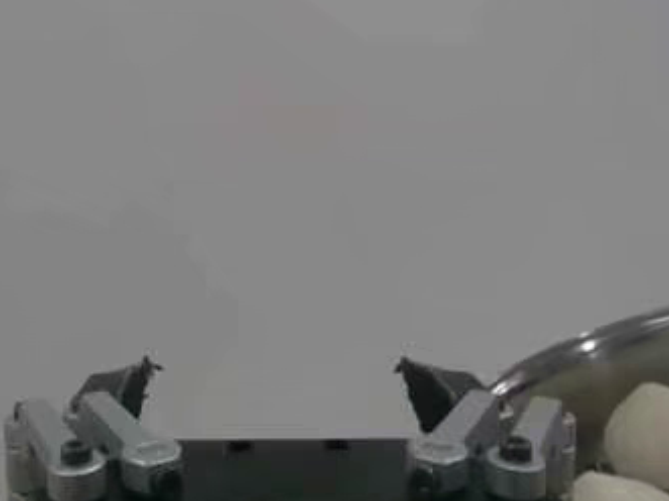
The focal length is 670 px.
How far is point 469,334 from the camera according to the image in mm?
684

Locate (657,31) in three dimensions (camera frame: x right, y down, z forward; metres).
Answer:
(0.323, -0.222, 0.709)

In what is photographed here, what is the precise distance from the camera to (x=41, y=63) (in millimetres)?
570

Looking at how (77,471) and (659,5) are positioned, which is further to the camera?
(659,5)

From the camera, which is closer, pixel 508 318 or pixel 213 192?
pixel 213 192

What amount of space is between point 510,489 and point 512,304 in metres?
0.541

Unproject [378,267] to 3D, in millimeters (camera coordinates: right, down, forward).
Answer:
(40, 16, 658)

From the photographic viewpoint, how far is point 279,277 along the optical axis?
636mm

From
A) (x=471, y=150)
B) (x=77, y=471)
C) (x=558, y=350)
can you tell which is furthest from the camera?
(x=471, y=150)

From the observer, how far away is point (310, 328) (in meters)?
0.647

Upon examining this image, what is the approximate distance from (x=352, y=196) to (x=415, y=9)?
0.192 metres

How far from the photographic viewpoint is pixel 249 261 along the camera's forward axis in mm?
628

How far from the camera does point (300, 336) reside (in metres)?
0.645

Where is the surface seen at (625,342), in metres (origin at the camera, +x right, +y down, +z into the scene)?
(0.200, 0.063, 0.496)

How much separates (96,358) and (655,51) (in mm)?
631

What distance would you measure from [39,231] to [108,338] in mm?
118

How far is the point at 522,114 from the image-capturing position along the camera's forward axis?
68.2 cm

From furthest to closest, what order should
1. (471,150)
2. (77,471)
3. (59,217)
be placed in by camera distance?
1. (471,150)
2. (59,217)
3. (77,471)

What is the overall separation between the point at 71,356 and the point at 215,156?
22.9 cm

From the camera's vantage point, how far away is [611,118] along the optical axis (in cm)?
70.3

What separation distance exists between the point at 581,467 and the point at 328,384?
0.815 ft

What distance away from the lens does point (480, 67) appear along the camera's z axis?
669 mm
